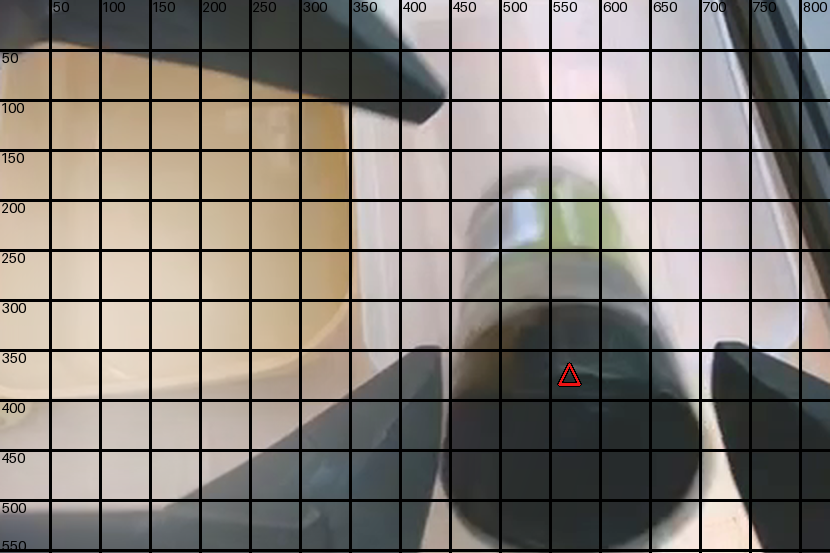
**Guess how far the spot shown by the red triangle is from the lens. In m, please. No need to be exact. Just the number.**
0.10

